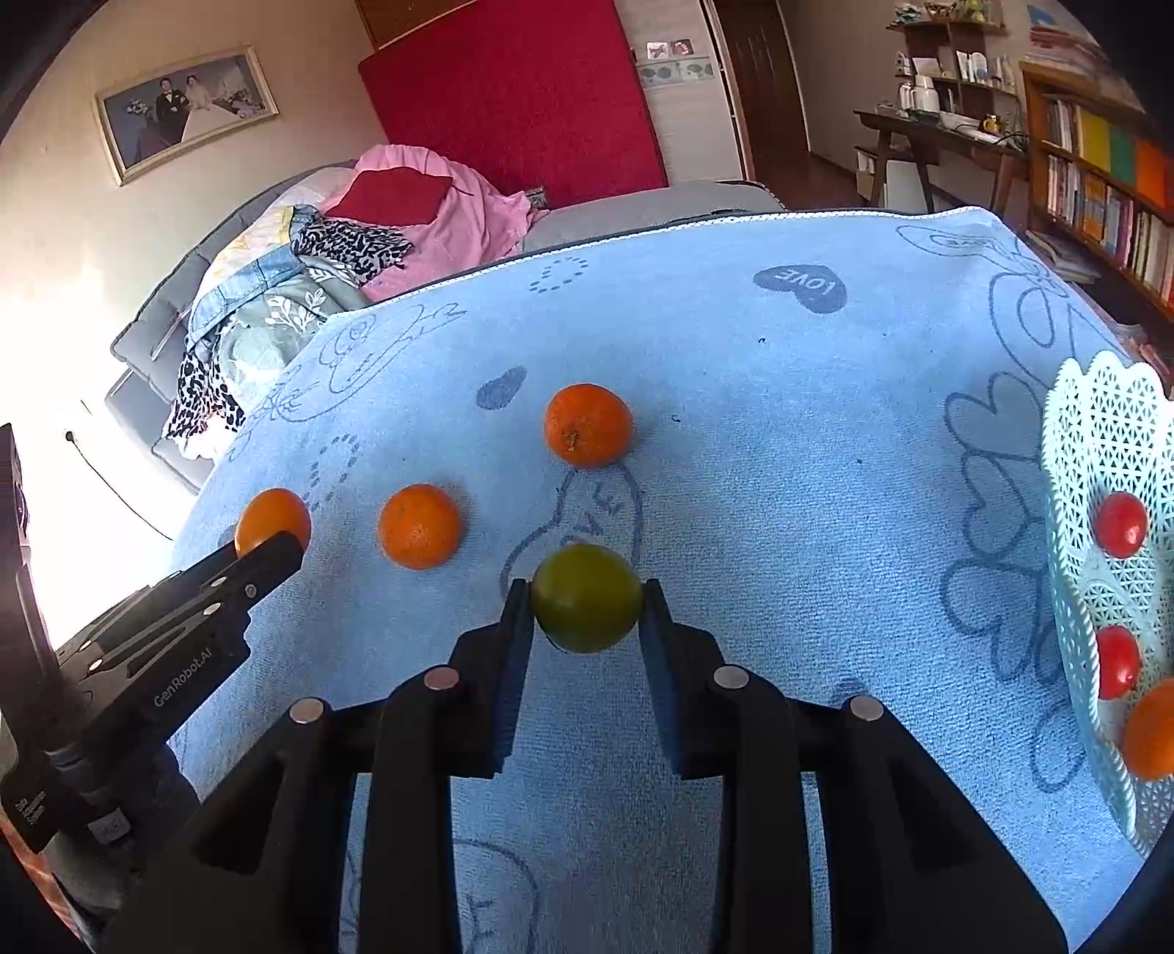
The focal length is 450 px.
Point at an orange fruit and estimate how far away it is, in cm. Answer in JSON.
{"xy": [422, 525], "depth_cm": 18.3}
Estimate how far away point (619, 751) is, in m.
0.13
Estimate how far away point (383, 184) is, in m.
1.40
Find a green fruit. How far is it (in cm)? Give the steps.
Location: (585, 591)
Edge pixels: (552, 553), (618, 640)
Size in the image = √((618 - 552)² + (640 - 553)²) = 109 px
Real size ≈ 2.8 cm
Depth = focal length × real size / size in the image = 450 × 2.8 / 109 = 11.6 cm
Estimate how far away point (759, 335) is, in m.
0.24
